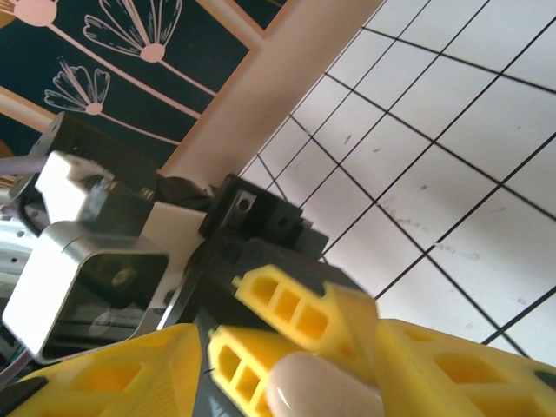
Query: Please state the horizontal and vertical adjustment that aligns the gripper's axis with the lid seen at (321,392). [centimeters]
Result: 0.9 right, then 0.8 down
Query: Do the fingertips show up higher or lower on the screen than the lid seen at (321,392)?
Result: higher
